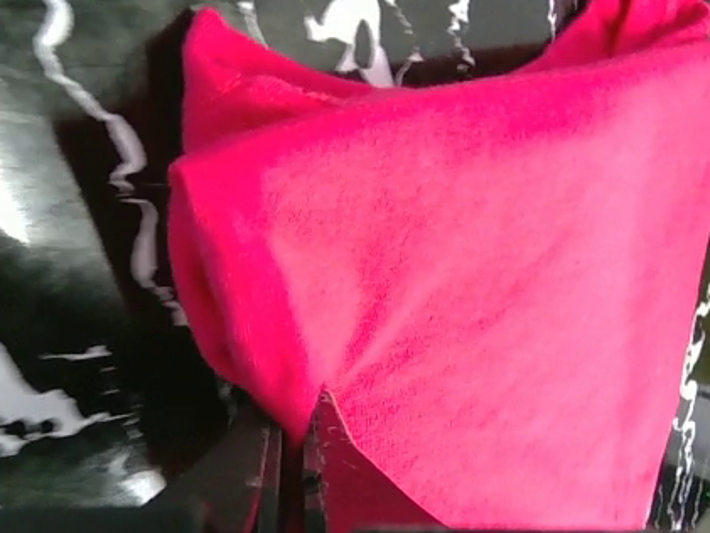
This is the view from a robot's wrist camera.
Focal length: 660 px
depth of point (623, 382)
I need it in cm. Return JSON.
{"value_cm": 27}
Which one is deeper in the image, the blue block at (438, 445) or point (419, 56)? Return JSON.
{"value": null}
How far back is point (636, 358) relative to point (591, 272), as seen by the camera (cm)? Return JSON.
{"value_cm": 5}
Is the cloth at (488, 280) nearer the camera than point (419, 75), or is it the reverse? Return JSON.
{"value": "point (419, 75)"}
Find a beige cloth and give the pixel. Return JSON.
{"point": null}
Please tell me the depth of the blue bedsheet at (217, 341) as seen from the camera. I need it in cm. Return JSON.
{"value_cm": null}
